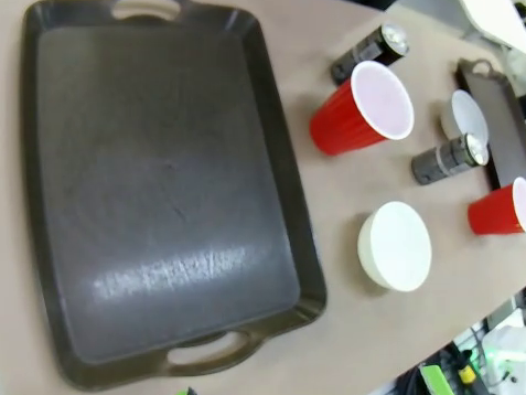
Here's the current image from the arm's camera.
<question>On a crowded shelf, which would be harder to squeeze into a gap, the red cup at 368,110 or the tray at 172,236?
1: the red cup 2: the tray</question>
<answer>2</answer>
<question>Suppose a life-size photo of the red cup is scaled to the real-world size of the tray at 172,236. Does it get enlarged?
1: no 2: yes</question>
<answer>2</answer>
